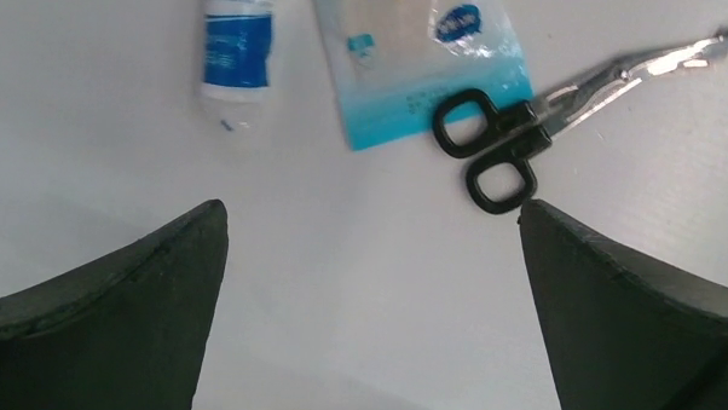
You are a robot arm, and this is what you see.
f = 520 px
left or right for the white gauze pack right
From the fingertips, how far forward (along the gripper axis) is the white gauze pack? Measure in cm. 12.3
